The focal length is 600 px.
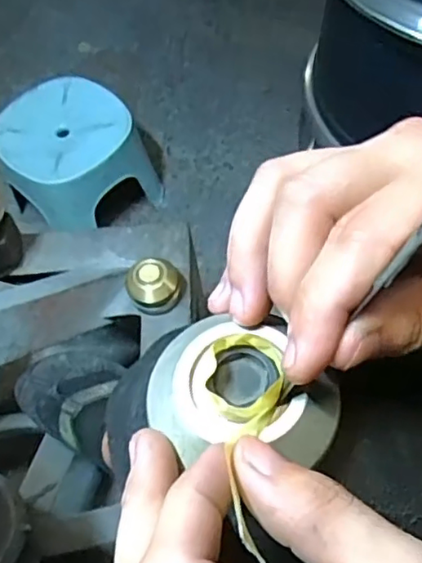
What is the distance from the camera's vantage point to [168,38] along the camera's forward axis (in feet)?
4.232

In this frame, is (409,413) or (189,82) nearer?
(409,413)

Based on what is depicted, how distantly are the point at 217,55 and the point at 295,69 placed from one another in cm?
16.6

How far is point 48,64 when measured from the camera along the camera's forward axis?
131.2 cm

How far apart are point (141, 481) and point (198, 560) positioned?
0.038 m

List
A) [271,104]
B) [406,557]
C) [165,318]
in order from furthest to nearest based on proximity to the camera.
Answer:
[271,104], [165,318], [406,557]

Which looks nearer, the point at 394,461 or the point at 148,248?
the point at 394,461

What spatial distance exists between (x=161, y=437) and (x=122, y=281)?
549mm

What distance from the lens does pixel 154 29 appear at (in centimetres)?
134.9

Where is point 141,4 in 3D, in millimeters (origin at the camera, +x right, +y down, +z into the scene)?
(-153, -613, 1369)

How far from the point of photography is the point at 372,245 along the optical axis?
0.507ft

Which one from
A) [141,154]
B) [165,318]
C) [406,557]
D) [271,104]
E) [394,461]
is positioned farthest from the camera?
[271,104]

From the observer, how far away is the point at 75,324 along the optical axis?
27.26 inches

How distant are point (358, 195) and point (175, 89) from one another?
113.3cm

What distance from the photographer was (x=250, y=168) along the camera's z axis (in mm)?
1118

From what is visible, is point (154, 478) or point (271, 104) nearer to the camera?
point (154, 478)

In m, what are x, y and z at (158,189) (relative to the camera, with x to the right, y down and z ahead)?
(-0.095, -0.169, 1.117)

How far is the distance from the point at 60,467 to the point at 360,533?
654 mm

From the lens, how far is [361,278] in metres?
0.154

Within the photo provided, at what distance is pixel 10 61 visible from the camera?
51.97 inches

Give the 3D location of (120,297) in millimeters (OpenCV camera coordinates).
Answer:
(-107, 19, 715)

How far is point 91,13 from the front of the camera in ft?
4.494

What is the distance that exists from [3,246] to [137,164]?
0.381 metres
